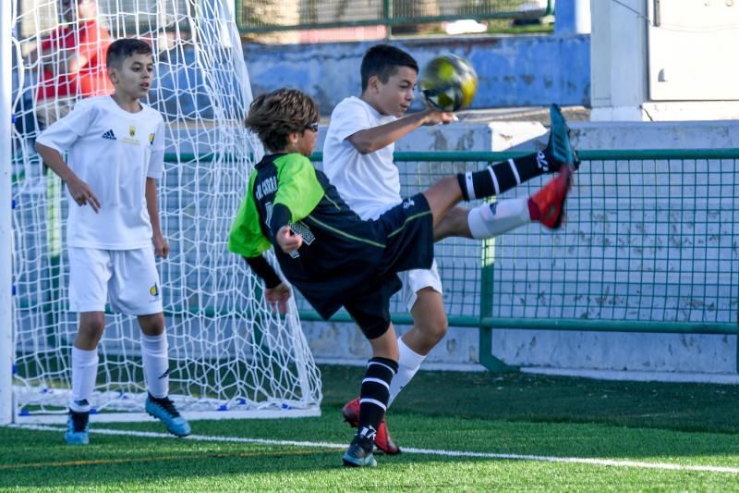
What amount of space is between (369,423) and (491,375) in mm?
7871

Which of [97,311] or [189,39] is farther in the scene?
[189,39]

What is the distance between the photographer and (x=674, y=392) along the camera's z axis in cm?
1692

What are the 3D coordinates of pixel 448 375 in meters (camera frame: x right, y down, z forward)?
(0.58, 0.94, 19.25)

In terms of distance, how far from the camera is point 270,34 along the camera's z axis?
30.2m

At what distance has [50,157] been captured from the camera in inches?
526

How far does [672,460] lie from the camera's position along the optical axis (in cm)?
1123

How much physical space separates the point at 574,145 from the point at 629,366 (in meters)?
1.76

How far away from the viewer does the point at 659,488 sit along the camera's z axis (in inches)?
383

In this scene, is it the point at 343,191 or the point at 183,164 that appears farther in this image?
the point at 183,164

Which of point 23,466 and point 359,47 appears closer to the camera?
point 23,466

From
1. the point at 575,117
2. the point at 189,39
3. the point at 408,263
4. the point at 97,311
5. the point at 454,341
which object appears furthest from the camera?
the point at 575,117

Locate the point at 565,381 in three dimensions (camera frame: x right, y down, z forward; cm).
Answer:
(135, 93, 1820)

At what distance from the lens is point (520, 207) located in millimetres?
10859

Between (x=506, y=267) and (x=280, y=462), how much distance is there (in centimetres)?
808

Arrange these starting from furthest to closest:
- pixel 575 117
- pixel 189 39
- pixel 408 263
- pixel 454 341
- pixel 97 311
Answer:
1. pixel 575 117
2. pixel 454 341
3. pixel 189 39
4. pixel 97 311
5. pixel 408 263

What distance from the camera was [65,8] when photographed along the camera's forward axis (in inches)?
678

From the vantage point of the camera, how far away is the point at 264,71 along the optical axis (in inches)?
1131

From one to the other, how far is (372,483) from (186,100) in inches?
347

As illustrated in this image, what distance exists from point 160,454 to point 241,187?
13.8ft

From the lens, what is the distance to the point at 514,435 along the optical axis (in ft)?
44.1

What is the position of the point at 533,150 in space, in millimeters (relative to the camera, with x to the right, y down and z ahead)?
(1195, -700, 19266)

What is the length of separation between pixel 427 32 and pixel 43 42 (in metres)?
10.7
